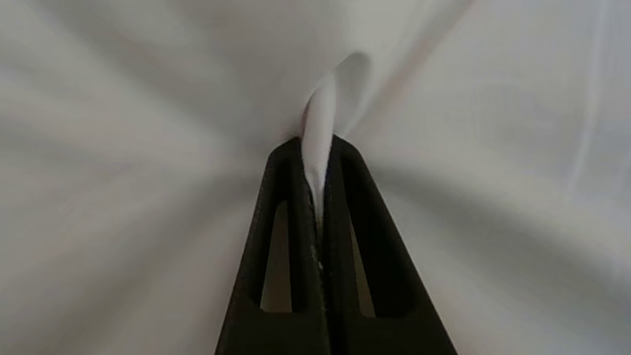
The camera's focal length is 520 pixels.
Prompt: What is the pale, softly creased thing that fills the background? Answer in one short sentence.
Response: It is a piece of white fabric, possibly a sheet or other bedding.

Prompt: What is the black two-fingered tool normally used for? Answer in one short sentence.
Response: It is normally used for grasping and holding things.

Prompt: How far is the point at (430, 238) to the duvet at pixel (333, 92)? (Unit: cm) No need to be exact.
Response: 5

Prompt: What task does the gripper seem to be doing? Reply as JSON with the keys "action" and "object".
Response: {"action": "pinching or pulling", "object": "white cloth"}

